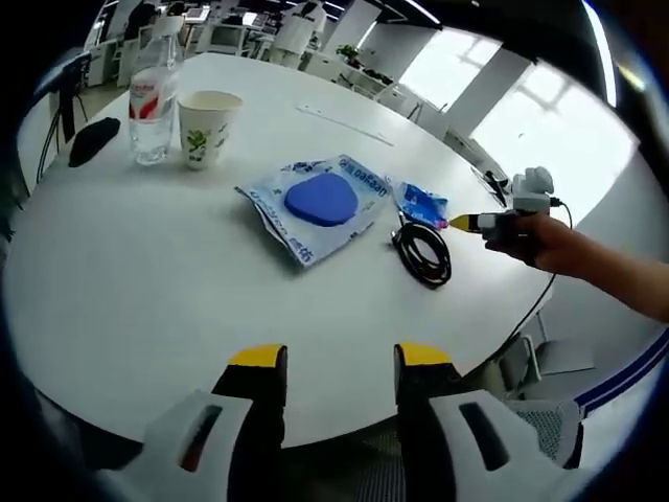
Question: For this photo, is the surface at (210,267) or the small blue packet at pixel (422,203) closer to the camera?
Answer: The surface at (210,267)

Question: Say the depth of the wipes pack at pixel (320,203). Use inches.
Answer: 9.8 inches

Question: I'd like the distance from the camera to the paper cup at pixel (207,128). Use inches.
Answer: 6.4 inches

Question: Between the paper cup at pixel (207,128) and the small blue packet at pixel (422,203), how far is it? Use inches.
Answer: 14.5 inches

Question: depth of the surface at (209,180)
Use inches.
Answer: 8.1 inches

